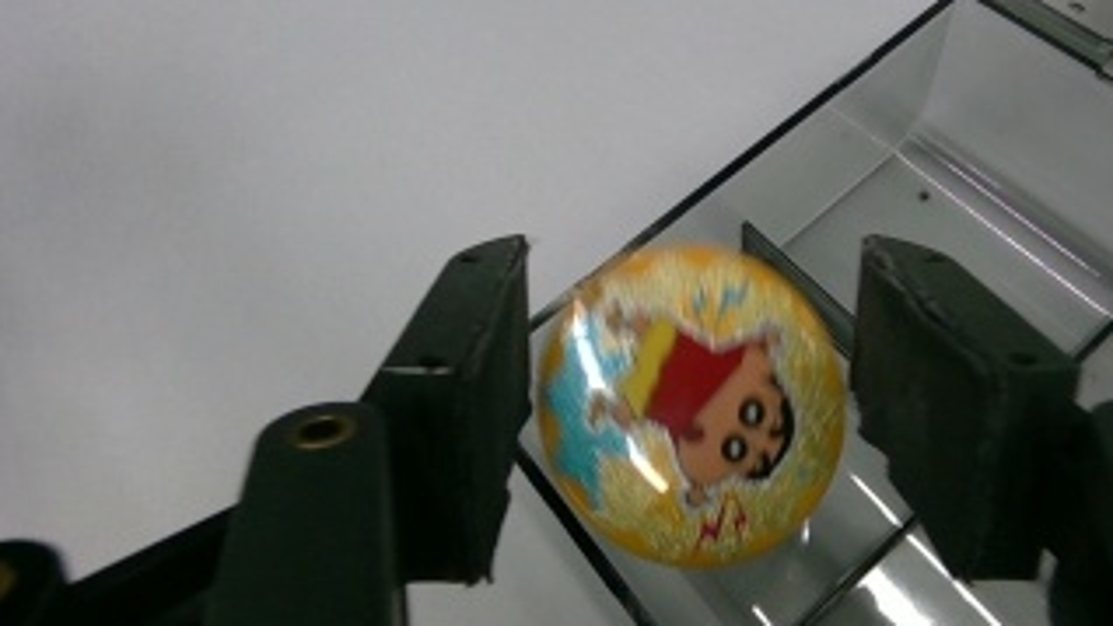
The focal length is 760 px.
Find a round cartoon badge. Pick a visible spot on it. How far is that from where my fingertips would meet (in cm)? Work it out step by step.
Where the fingertips would meet: at (689, 288), depth ≈ 11.2 cm
Round cartoon badge: at (687, 372), depth ≈ 8.6 cm
Ahead = object depth - fingertip depth = 8.6 - 11.2 = -2.6 cm
Right of the fingertips ≈ -0.2 cm
Down from the fingertips ≈ 0.8 cm
Distance = √(ahead² + right² + down²) = √((-2.6)² + (-0.2)² + 0.8²) = 2.7 cm
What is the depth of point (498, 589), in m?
0.149
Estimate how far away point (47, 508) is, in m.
0.170
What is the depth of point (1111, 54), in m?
0.137
